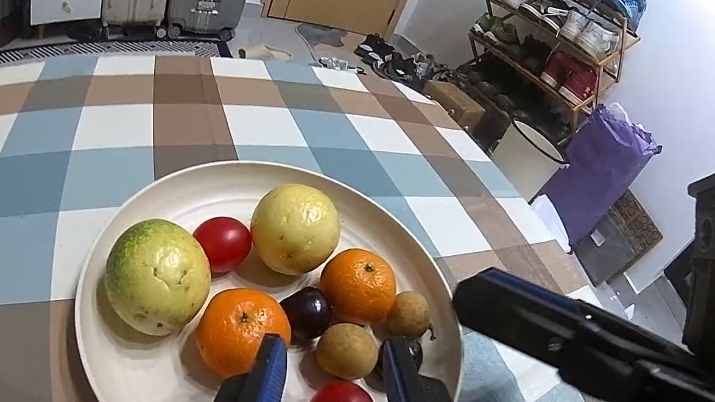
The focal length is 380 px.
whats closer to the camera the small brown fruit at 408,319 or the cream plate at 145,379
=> the cream plate
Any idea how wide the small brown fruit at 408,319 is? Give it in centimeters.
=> about 2.3 cm
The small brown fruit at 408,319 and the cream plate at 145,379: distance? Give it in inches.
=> about 5.3 in
